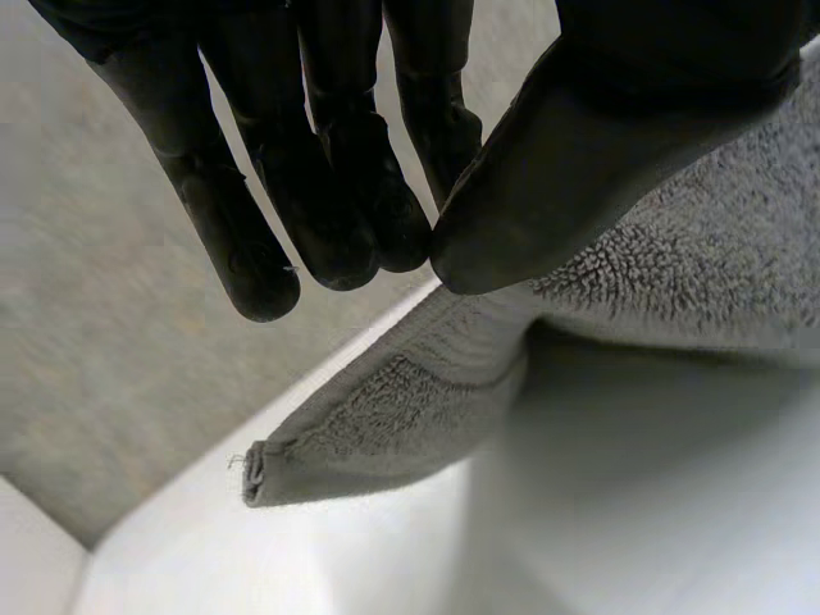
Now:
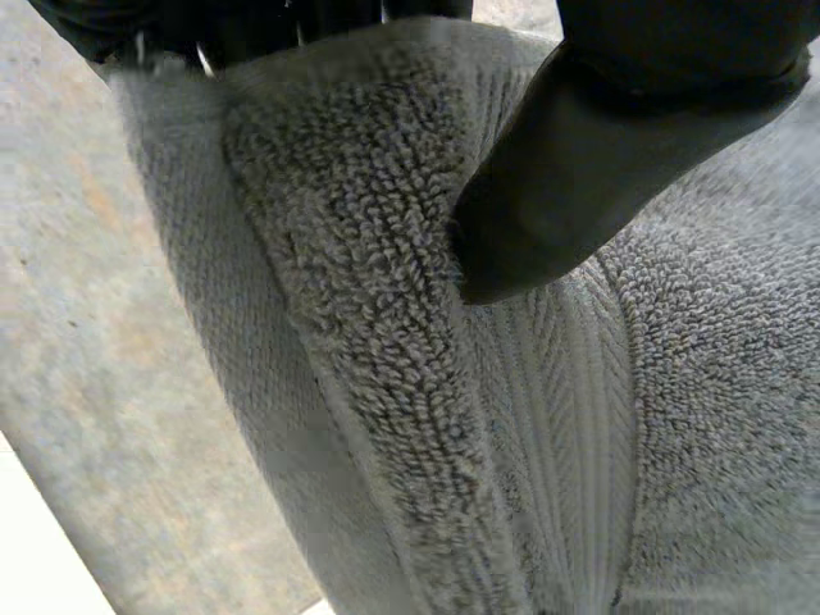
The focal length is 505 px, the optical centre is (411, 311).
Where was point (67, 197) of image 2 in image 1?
out of view
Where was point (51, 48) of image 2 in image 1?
out of view
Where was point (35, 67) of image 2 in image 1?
out of view
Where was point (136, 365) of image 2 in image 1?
out of view
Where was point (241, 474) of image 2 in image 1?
[121, 317]
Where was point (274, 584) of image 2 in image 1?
[178, 426]
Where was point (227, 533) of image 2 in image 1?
[116, 381]
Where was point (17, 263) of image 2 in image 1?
out of view
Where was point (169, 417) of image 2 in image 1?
[19, 259]
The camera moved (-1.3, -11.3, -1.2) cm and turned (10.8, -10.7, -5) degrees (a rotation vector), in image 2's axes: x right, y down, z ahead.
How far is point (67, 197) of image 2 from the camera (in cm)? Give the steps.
Match in image 1: out of view, so can't triangulate
Depth by eye: about 61.1 cm
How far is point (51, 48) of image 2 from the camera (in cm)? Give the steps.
Match in image 1: out of view, so can't triangulate
Depth by eye: about 60.6 cm
